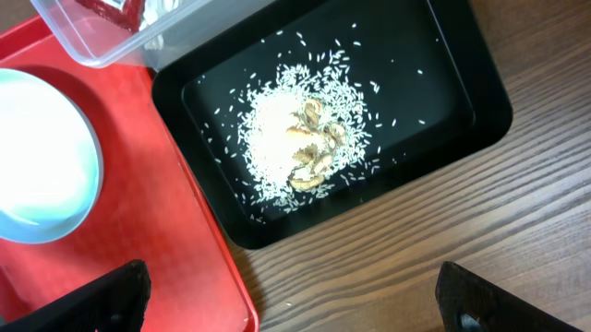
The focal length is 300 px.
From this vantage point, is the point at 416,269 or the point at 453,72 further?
the point at 416,269

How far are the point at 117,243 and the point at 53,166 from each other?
109 millimetres

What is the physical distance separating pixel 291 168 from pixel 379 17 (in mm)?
162

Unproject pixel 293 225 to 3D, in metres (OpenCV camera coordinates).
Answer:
(0.000, 0.061, 0.301)

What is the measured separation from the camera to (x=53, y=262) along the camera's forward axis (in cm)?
35.3

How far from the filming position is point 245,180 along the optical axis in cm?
31.1

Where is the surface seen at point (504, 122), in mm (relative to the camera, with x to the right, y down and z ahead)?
(176, -36, 247)

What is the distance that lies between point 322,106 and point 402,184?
0.103 metres

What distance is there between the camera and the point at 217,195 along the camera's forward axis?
29.8cm

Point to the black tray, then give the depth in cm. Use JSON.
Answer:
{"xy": [443, 91], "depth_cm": 27.6}

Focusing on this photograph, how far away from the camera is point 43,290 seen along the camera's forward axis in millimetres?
362

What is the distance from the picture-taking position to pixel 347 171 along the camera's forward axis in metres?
0.299

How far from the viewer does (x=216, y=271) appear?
0.335m

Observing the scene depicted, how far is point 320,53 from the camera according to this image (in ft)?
0.918

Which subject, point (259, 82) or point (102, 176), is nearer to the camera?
point (259, 82)

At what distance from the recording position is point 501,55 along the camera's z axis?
267mm

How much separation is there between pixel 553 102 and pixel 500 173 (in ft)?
0.253
